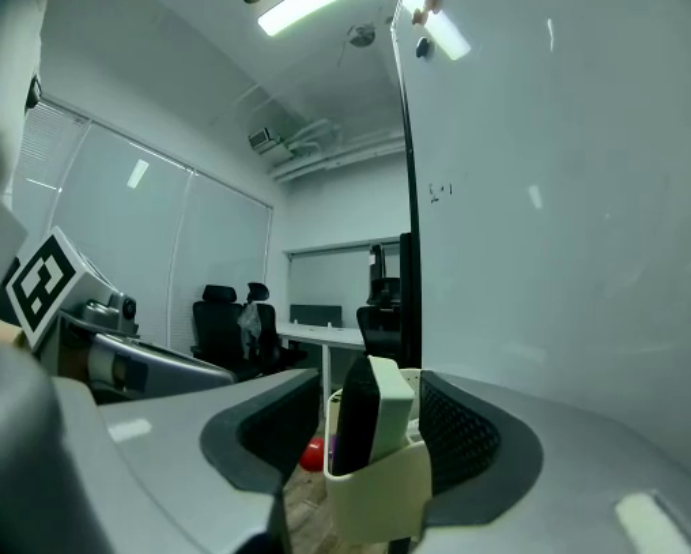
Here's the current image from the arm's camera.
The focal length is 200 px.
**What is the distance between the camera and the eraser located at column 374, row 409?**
That's 10.0cm.

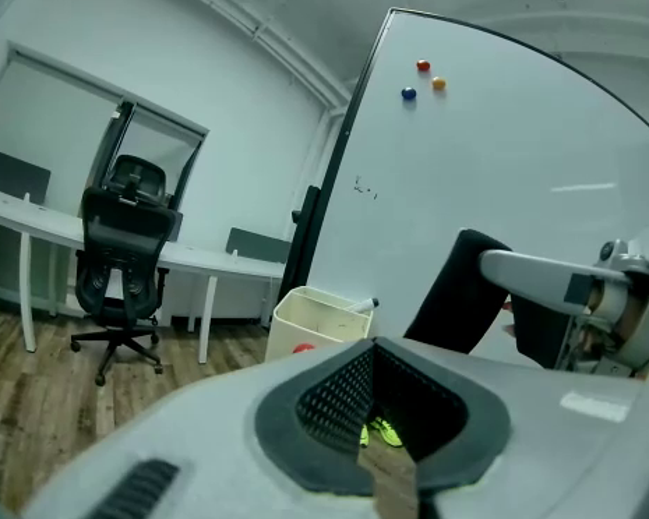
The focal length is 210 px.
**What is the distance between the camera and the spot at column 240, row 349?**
That's 188.0cm.

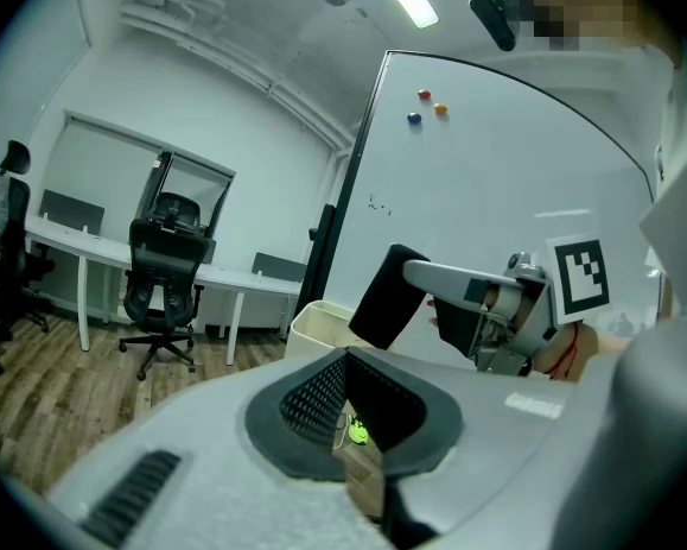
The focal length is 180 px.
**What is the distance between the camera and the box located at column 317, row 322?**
That's 26.0cm.

